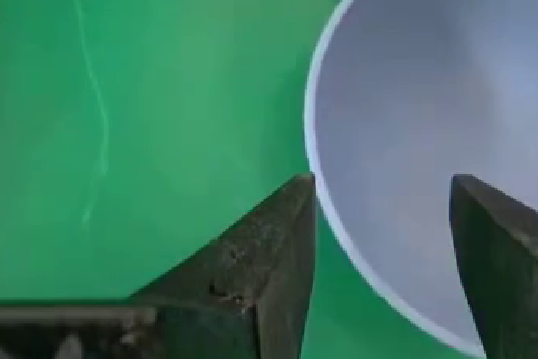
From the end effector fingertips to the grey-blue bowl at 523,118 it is 5.6 in.
